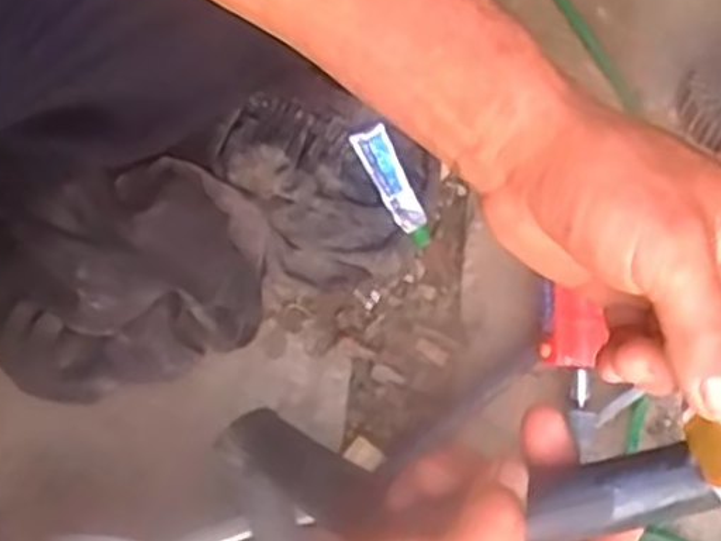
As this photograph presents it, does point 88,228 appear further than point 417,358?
No

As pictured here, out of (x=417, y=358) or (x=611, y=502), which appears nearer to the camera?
(x=611, y=502)

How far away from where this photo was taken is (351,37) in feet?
1.208

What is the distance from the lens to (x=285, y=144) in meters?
0.741

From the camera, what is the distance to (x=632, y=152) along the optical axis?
0.324 m

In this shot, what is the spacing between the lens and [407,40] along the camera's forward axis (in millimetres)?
359

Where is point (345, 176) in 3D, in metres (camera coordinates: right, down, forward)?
(-0.012, -0.074, 0.768)

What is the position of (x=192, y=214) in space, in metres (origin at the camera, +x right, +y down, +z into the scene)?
(-0.115, -0.039, 0.678)

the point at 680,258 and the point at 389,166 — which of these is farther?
the point at 389,166

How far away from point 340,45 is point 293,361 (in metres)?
0.393

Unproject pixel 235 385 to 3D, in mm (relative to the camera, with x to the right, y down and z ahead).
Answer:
(-92, 84, 738)

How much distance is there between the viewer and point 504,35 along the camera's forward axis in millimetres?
346

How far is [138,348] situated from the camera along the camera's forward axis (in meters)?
0.699

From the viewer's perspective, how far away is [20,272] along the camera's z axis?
27.01 inches

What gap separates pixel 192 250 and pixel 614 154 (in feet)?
1.349

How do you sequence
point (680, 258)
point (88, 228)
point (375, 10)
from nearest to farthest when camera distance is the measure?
point (680, 258)
point (375, 10)
point (88, 228)

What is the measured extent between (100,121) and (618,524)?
1.031 ft

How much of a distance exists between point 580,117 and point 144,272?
406 millimetres

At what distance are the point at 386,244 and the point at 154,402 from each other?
8.16 inches

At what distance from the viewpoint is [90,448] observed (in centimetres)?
73.6

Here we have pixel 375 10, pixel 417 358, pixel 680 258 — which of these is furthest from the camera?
pixel 417 358

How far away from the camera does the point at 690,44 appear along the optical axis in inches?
31.67
